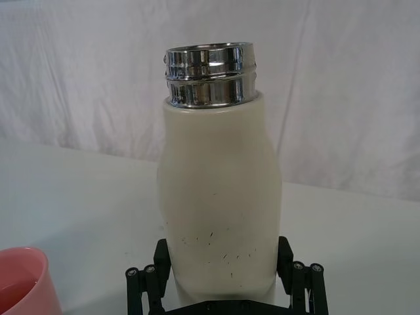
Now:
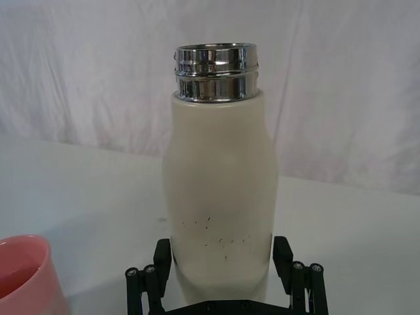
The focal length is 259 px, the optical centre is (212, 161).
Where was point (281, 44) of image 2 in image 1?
[287, 48]
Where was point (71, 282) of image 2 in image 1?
[70, 295]
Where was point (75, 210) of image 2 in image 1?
[74, 218]
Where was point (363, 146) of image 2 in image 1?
[370, 151]
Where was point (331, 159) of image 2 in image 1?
[337, 165]
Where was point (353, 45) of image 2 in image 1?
[360, 49]
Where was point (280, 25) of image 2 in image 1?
[285, 29]
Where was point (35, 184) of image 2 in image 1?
[33, 190]
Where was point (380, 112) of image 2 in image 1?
[388, 117]
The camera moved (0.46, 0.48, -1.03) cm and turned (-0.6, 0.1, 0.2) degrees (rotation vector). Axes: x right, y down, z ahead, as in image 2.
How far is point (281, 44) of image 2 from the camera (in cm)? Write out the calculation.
Same point in image 1: (287, 48)
Lens distortion: small
Without the rotation = (287, 48) rotated by (0.6, -0.1, -0.2) degrees = (286, 45)
Disparity in x = 286 - 281 = 5 px, too small to triangulate
Estimated depth ≈ 40.5 cm
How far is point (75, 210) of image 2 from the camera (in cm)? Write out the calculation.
Same point in image 1: (74, 218)
Lens distortion: small
Without the rotation = (74, 218) rotated by (0.6, -0.1, -0.2) degrees = (74, 216)
Disparity in y = 216 - 210 = 6 px, too small to triangulate
Estimated depth ≈ 38.0 cm
